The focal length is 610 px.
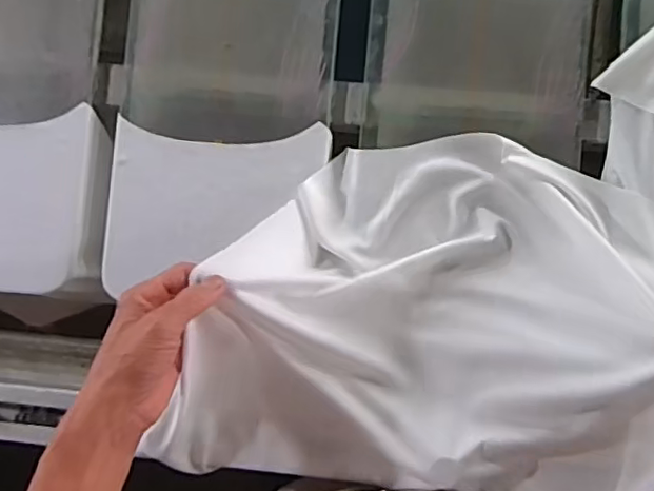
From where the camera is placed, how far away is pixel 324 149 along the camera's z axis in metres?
0.556

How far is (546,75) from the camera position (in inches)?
20.92

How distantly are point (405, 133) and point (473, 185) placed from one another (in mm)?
77

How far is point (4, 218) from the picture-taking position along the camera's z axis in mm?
595

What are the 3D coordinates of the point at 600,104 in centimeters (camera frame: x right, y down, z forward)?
(24.8, -12.7, 53.2)

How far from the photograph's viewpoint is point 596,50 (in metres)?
0.529

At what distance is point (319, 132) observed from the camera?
21.93 inches

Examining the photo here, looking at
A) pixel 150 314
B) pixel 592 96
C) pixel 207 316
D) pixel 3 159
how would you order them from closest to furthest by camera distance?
pixel 150 314 < pixel 207 316 < pixel 592 96 < pixel 3 159

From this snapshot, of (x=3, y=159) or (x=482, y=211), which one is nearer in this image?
(x=482, y=211)

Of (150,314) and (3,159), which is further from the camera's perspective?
(3,159)

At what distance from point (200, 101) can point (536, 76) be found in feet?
1.010

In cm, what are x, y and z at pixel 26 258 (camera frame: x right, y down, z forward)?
(-27.6, 1.2, 59.2)

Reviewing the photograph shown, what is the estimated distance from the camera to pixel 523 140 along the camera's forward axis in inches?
20.84

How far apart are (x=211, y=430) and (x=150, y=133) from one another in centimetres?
27.3

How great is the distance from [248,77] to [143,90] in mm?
100

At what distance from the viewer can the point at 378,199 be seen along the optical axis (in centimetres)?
54.8

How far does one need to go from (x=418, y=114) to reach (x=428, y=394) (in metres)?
0.245

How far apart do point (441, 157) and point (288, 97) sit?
0.151m

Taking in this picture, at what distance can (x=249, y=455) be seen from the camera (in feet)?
1.752

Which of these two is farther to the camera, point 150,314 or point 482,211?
point 482,211

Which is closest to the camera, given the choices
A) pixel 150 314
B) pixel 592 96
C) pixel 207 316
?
pixel 150 314

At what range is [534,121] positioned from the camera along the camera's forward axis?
529 mm

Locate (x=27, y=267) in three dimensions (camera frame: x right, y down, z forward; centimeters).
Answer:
(-27.6, 2.0, 59.3)
